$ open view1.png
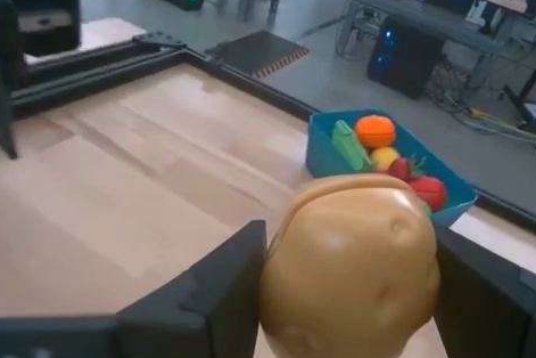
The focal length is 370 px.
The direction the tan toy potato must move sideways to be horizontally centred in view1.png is left.
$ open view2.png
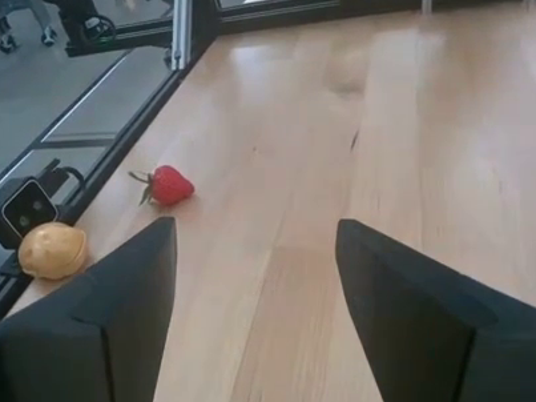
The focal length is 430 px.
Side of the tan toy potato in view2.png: left.
